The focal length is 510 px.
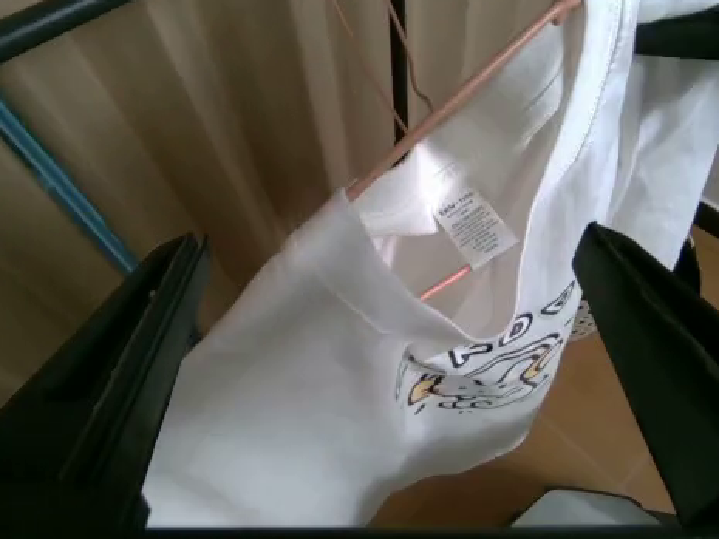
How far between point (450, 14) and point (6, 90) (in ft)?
2.36

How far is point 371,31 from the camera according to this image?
2.672ft

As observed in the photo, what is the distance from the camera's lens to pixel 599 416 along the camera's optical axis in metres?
1.27

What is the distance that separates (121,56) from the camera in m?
0.59

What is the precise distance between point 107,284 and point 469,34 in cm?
81.3

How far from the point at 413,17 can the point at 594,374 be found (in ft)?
3.31

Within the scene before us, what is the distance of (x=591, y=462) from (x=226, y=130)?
1.12 meters

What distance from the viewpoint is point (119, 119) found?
638 millimetres

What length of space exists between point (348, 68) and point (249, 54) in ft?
0.67

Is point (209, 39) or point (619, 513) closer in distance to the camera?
point (209, 39)

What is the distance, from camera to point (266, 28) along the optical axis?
0.69 metres

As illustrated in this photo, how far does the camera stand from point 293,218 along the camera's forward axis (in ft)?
3.33

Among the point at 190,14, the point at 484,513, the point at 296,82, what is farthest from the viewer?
the point at 484,513

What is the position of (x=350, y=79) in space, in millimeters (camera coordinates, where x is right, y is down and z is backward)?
(-17, -331, -866)

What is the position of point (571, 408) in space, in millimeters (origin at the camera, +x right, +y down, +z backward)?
(545, 358, -1291)

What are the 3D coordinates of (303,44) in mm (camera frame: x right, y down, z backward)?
(-84, -341, -750)

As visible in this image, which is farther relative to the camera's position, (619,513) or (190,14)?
(619,513)

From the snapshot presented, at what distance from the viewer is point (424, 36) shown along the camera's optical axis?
896 millimetres

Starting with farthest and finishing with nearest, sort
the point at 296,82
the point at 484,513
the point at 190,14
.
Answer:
the point at 484,513, the point at 296,82, the point at 190,14

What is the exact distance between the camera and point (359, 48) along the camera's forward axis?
2.687 feet

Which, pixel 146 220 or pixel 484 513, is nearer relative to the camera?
pixel 146 220

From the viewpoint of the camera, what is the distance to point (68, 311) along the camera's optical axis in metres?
0.78

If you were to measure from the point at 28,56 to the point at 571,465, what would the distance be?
1313mm
